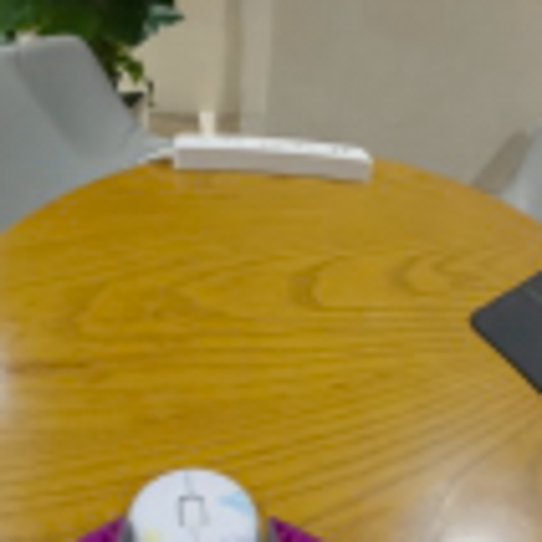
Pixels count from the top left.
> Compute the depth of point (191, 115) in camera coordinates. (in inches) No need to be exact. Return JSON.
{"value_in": 131}
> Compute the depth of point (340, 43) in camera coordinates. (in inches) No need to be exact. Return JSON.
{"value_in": 35}
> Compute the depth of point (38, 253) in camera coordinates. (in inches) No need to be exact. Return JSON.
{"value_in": 14}
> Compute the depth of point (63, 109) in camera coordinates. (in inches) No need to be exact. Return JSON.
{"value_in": 37}
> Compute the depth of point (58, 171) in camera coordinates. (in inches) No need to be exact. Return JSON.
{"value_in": 38}
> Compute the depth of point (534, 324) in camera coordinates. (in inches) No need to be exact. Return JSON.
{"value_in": 14}
